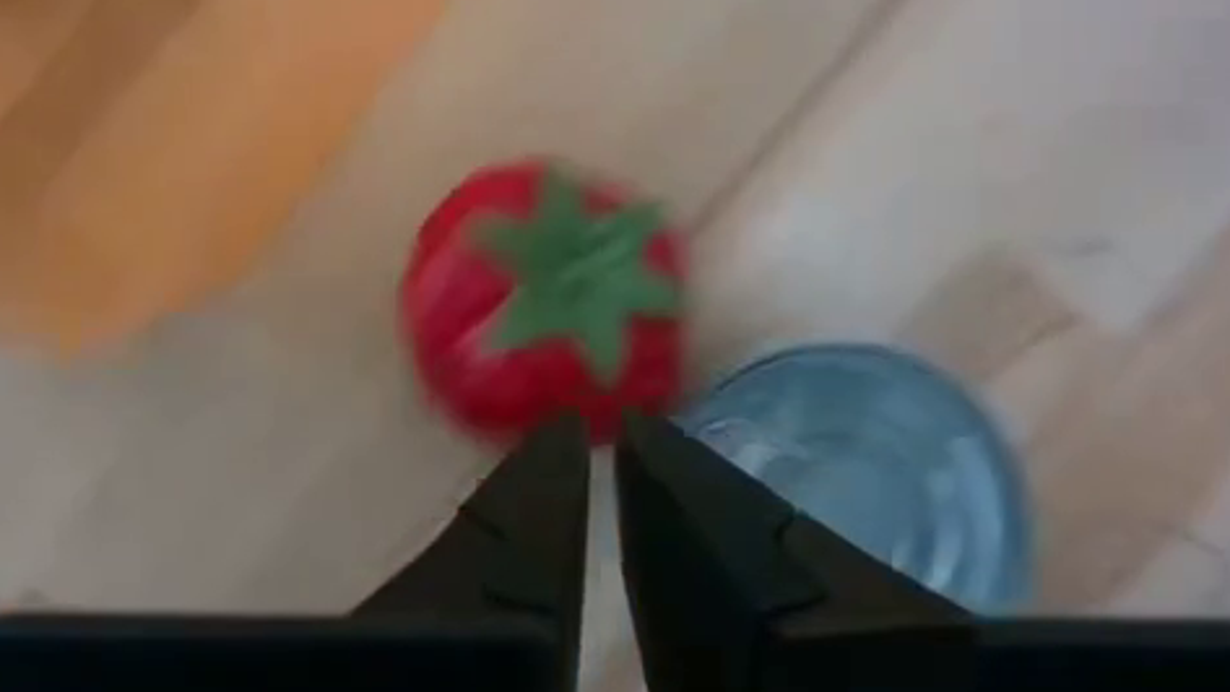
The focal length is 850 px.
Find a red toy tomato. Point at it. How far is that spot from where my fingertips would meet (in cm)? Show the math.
Where the fingertips would meet: at (602, 436), depth ≈ 11.0 cm
Red toy tomato: at (544, 277), depth ≈ 16.5 cm
Forward = object depth - fingertip depth = 16.5 - 11.0 = 5.5 cm
Right of the fingertips ≈ -0.6 cm
Down from the fingertips ≈ -2.1 cm
Total distance = √(forward² + right² + down²) = √(5.5² + (-0.6)² + (-2.1)²) = 5.9 cm
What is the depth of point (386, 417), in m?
0.229
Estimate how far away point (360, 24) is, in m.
0.226
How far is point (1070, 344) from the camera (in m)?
0.214
